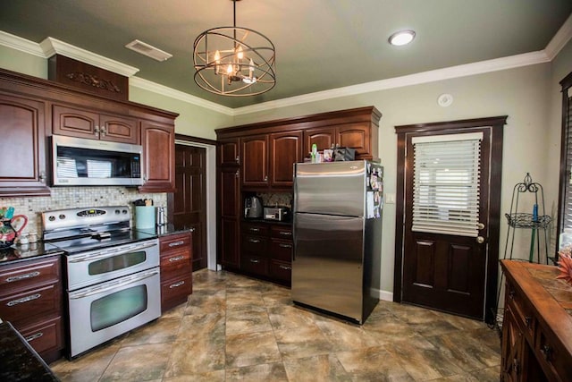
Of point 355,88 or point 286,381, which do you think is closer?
point 286,381

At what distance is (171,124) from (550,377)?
11.7 ft

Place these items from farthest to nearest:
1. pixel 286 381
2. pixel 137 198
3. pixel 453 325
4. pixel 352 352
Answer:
pixel 137 198
pixel 453 325
pixel 352 352
pixel 286 381

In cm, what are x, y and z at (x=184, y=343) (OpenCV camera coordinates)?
(-90, 136, 244)

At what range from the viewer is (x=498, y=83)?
9.01 ft

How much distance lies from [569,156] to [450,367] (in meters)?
1.89

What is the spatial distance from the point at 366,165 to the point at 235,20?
1.67 metres

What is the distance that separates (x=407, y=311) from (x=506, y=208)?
148 centimetres

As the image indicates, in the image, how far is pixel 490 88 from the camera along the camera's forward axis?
2779 millimetres

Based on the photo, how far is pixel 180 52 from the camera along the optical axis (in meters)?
2.60

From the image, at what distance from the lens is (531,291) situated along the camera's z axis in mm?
1380

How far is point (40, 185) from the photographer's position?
2283 mm

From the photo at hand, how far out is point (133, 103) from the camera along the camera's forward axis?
286cm

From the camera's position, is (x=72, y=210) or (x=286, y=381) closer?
(x=286, y=381)

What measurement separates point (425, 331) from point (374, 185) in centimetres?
150

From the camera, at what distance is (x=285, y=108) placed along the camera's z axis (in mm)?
4090

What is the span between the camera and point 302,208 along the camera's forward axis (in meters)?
3.06

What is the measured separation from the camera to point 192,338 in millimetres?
2520

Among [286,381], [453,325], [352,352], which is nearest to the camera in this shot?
[286,381]

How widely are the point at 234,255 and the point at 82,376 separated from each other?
90.1 inches

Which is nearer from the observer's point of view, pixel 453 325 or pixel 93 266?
pixel 93 266

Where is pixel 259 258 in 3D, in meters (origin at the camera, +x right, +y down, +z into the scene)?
(-0.37, 0.97, 3.90)

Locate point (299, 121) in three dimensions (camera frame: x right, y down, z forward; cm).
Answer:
(18, -89, 349)
